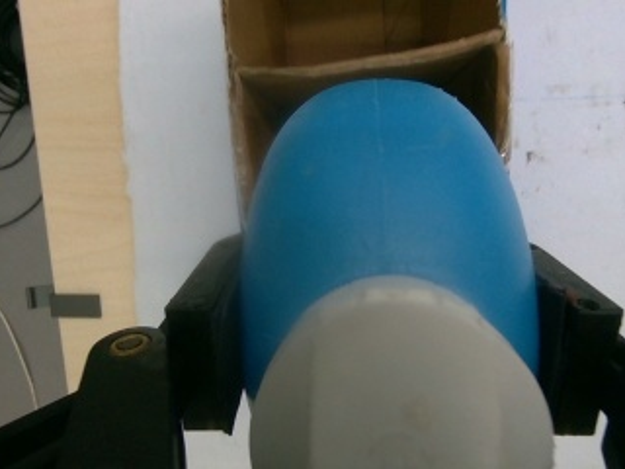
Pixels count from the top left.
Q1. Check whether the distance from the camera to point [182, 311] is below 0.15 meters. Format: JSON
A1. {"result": true}

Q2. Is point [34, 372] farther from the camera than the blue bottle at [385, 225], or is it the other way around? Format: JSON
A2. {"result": "point [34, 372]"}

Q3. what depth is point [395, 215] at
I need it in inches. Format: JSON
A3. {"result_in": 2.7}

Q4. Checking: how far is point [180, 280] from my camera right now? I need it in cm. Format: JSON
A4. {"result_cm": 34.9}

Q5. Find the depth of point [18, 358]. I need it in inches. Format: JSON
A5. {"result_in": 44.2}

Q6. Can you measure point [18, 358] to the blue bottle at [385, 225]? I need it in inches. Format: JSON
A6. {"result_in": 53.0}

